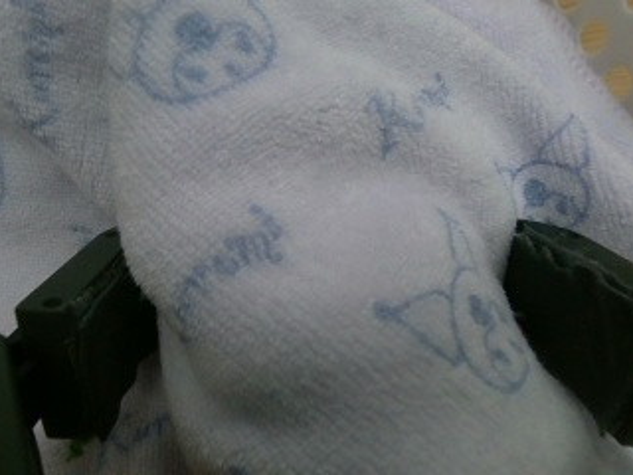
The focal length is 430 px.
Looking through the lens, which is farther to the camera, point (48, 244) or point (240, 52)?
point (48, 244)

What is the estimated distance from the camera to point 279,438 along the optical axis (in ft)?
0.216

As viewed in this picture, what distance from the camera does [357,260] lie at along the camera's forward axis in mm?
66

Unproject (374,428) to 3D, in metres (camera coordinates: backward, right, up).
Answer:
(-0.064, 0.009, -0.028)

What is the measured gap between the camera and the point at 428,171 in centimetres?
7.8

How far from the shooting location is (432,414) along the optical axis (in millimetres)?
66

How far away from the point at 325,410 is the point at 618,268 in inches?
2.16

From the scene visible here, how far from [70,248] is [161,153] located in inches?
1.74

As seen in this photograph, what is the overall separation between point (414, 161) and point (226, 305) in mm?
41

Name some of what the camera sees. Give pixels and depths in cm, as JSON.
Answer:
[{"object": "cloth", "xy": [305, 149], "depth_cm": 7.0}]

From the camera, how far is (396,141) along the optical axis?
0.076m

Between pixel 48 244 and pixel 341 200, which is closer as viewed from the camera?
pixel 341 200

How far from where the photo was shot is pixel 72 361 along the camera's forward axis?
0.063 meters

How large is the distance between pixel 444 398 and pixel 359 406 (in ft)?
0.044

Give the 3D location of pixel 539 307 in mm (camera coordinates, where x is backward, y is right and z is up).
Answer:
(-85, 43, -14)

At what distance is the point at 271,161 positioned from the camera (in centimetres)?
6.8

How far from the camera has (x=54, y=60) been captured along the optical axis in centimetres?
8.1
